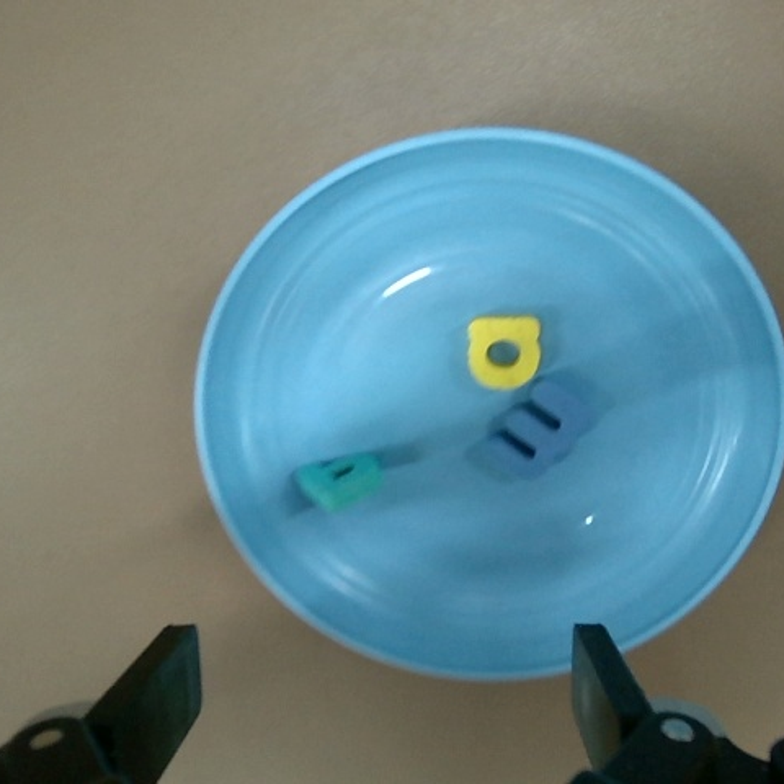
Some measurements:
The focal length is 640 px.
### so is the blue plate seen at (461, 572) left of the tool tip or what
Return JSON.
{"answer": false}

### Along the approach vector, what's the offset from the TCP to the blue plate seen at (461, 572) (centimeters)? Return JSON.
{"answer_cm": 8.4}

